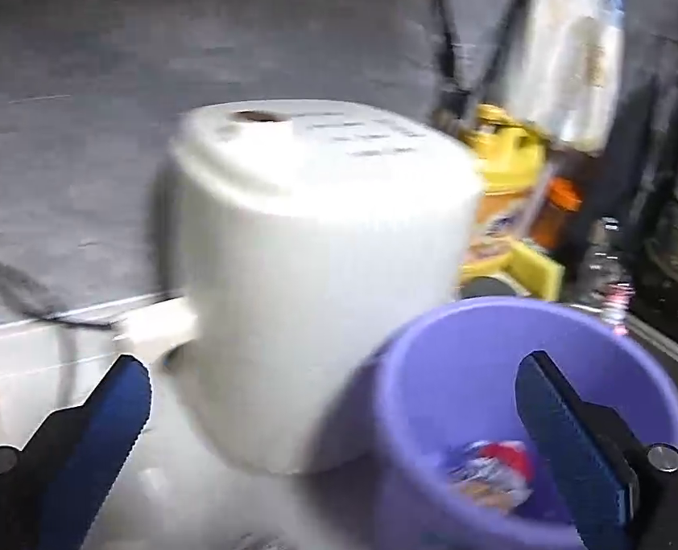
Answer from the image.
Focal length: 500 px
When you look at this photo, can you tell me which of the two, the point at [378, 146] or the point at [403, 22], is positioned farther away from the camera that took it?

The point at [403, 22]

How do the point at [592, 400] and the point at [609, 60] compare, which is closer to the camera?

The point at [592, 400]

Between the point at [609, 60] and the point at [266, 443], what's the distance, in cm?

67.7 cm

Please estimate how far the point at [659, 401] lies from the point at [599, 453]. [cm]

25.7 cm

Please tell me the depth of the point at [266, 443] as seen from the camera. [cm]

35.9 cm

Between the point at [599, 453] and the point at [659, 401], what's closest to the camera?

The point at [599, 453]

